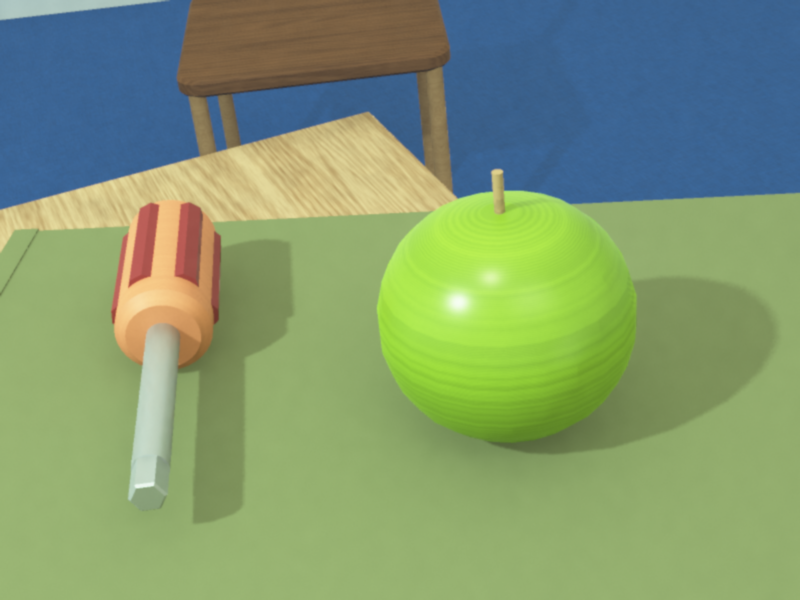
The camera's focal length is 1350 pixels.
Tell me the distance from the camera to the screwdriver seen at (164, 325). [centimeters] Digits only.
35.0
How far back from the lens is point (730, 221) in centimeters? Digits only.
40.2
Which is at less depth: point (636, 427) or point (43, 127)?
point (636, 427)
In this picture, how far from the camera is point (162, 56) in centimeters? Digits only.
346.1
